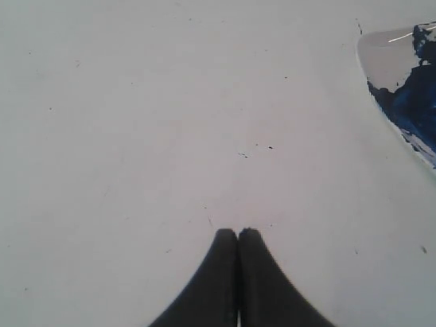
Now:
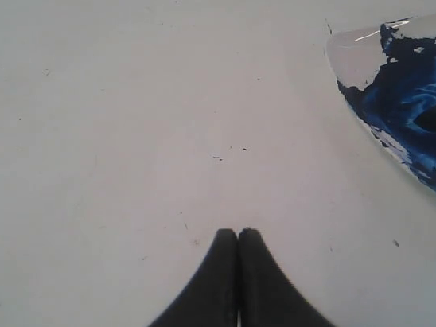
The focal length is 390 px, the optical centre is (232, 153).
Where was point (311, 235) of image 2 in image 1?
[336, 237]
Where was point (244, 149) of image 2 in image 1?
[270, 147]
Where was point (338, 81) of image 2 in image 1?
[369, 82]
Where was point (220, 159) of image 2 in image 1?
[246, 156]
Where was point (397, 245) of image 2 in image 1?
[425, 252]
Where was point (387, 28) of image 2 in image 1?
[421, 30]
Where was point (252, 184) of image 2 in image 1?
[277, 182]
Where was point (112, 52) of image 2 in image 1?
[141, 46]
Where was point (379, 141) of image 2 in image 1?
[410, 144]
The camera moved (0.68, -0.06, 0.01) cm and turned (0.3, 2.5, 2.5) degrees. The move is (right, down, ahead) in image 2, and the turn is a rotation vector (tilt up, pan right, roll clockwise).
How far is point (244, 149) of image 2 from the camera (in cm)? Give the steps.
In image 1: (270, 147)
Lens distortion: small
With the camera's turn undone = (270, 147) rotated by (-0.3, -2.5, -2.5) degrees = (253, 148)
Shift in x = 253 - 244 = 9 px, too small to triangulate
Depth by eye ≈ 32.9 cm
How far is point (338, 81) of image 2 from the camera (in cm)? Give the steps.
In image 1: (369, 82)
Lens distortion: small
With the camera's turn undone = (369, 82) rotated by (-0.3, -2.5, -2.5) degrees = (347, 80)
Shift in x = 347 - 338 = 9 px, too small to triangulate
Depth by eye ≈ 34.7 cm
